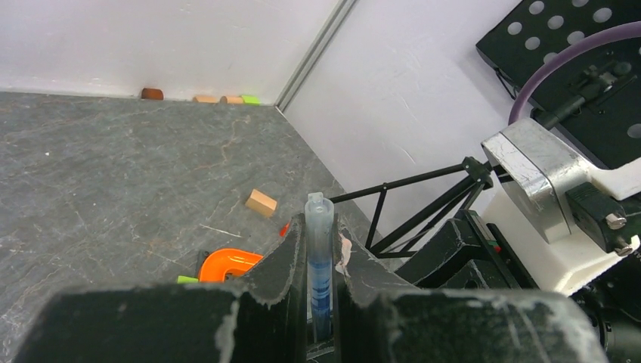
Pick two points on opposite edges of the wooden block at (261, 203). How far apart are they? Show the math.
True size ≈ 5.0 cm
Opposite edges: (249, 197), (275, 210)
Apparent size = √((275 - 249)² + (210 - 197)²) = 29 px
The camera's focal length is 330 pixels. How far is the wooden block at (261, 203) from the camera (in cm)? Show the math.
Distance from the camera = focal length · true size / apparent size = 330 · 5.0 / 29 = 56.9 cm
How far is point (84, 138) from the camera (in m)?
0.479
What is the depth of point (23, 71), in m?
0.483
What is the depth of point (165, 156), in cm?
54.7
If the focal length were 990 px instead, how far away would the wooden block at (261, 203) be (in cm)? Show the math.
Distance from the camera = focal length · true size / apparent size = 990 · 5.0 / 29 = 170.7 cm
